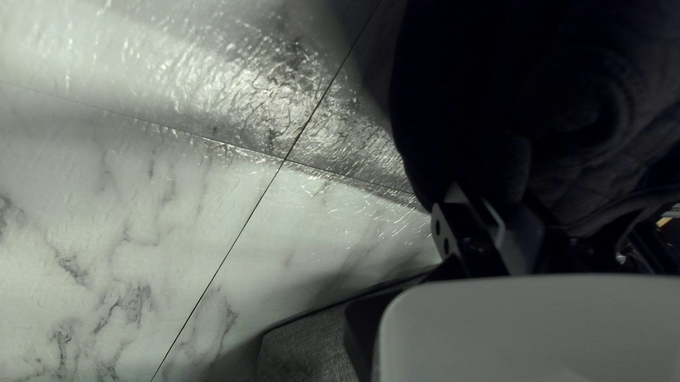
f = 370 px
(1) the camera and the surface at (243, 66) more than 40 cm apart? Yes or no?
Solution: no
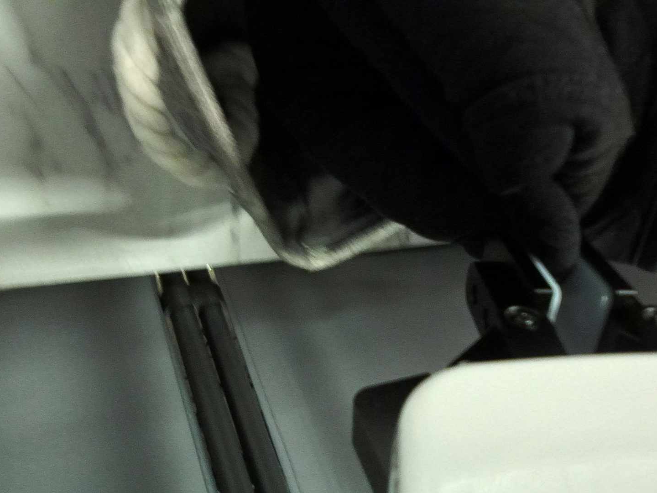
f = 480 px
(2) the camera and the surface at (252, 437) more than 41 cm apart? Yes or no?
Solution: no
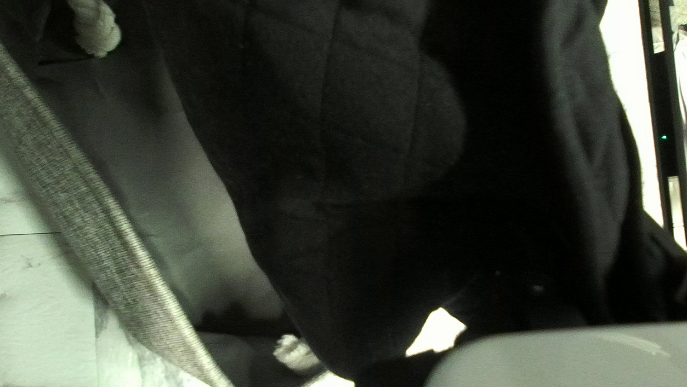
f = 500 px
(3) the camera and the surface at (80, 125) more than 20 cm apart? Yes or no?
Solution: yes
